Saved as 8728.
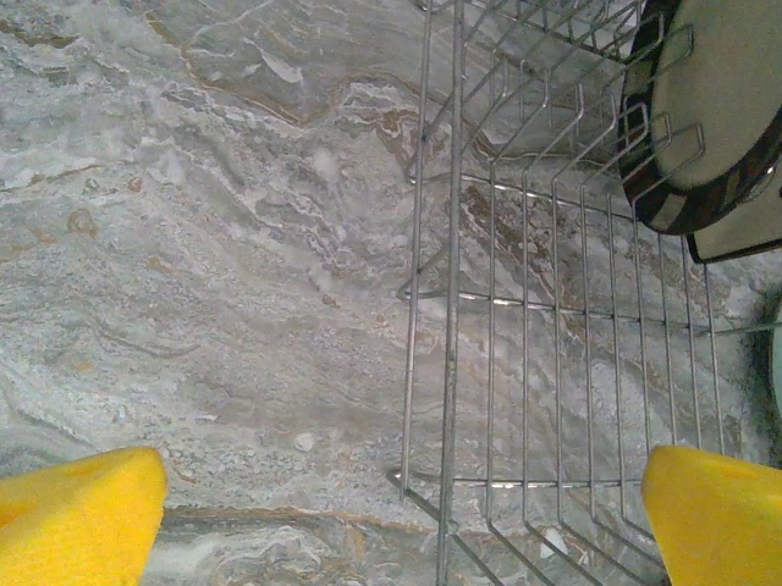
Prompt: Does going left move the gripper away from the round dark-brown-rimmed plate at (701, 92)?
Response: yes

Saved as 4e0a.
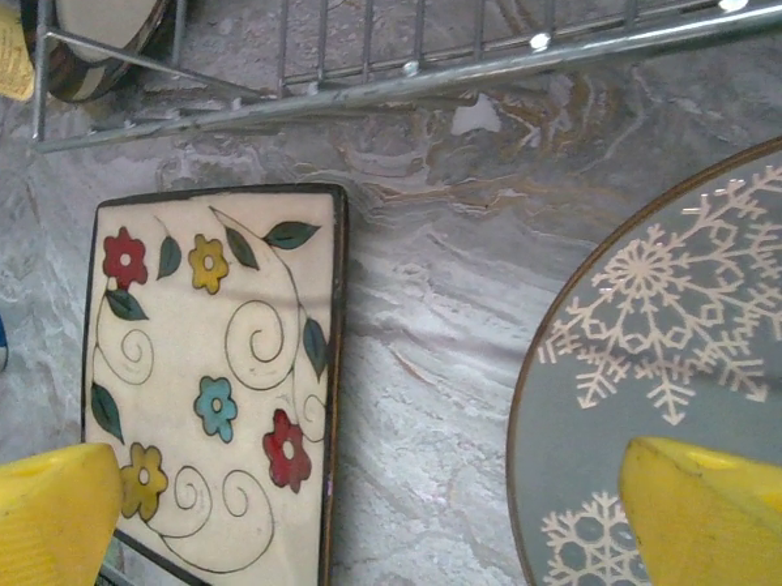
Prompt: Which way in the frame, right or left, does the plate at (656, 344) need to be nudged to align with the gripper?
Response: left

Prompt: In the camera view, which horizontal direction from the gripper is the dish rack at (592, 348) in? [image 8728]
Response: right

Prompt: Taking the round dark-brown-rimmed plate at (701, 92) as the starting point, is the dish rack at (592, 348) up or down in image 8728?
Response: down

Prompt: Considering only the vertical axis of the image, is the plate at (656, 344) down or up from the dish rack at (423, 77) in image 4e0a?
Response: down

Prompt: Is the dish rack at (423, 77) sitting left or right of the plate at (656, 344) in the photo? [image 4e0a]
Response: left

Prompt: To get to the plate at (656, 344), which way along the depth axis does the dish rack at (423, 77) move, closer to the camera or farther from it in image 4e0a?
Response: farther

